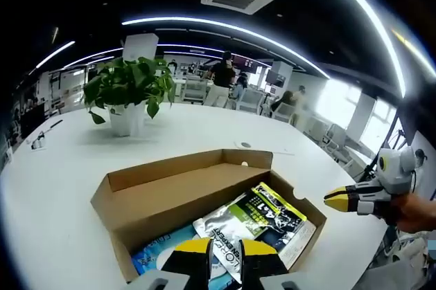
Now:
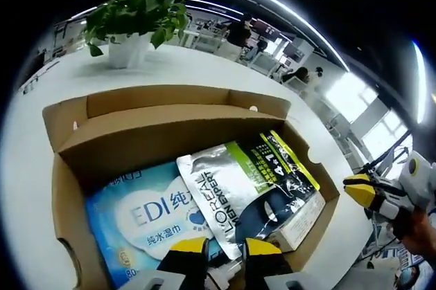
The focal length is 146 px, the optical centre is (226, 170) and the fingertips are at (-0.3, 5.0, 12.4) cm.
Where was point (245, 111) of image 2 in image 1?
[238, 168]
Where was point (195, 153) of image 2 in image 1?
[205, 216]
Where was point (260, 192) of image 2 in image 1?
[256, 235]
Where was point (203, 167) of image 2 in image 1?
[212, 225]
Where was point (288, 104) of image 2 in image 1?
[271, 155]
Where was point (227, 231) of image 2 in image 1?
[235, 265]
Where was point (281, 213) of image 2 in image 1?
[275, 246]
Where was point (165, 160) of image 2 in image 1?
[185, 224]
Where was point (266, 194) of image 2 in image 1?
[261, 235]
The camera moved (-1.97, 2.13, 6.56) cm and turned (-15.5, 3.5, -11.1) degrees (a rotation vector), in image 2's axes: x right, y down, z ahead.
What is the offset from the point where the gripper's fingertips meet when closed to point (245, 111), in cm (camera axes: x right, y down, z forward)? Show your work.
In image 1: (238, 168)
Lens distortion: too large to triangulate
Depth ≈ 23.5 cm
Right of the camera ≈ 3.4 cm
Down from the camera ≈ -10.3 cm
Offset = (right, down, depth) - fingertips = (3.4, -10.3, 23.5) - (-0.3, 5.0, 12.4) = (3.7, -15.3, 11.1) cm
Between the fingers? no
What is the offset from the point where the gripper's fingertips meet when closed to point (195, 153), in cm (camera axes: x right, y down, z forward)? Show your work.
In image 1: (205, 216)
Lens distortion: too large to triangulate
Depth ≈ 16.2 cm
Right of the camera = (x - centre x) × depth / focal length = (195 - 226) × 16.2 / 146 = -3.4 cm
Down from the camera = (y - centre y) × depth / focal length = (153 - 170) × 16.2 / 146 = -1.9 cm
Offset = (right, down, depth) - fingertips = (-3.4, -1.9, 16.2) - (-0.3, 5.0, 12.4) = (-3.1, -6.9, 3.8) cm
Between the fingers? no
